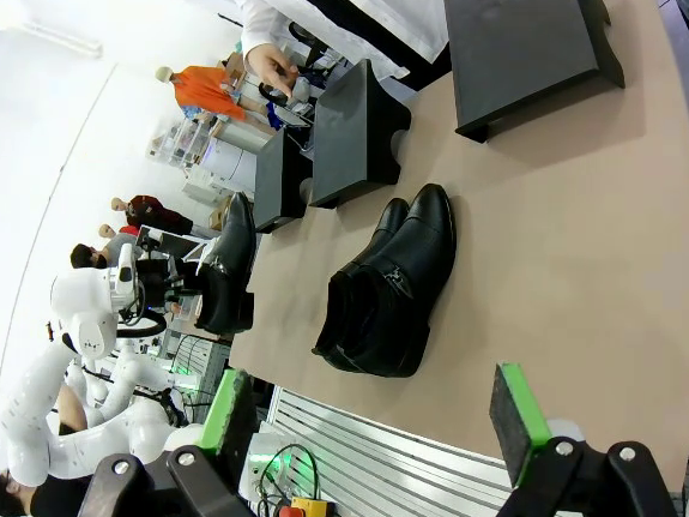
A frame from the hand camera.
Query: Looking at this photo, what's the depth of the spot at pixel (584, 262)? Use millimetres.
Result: Approx. 387 mm.
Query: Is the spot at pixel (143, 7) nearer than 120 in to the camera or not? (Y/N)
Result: N.
